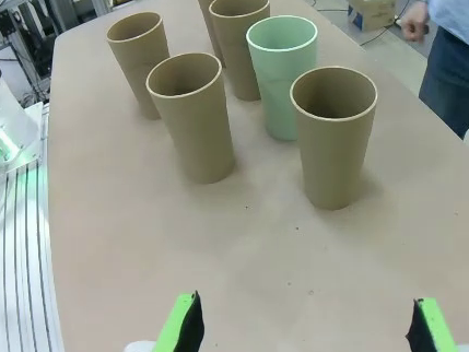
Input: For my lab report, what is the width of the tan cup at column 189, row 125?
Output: Around 7.4 centimetres across.
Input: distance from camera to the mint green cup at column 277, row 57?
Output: Approximately 44.0 centimetres.
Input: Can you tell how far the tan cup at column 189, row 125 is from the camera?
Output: Maybe 43.2 centimetres.
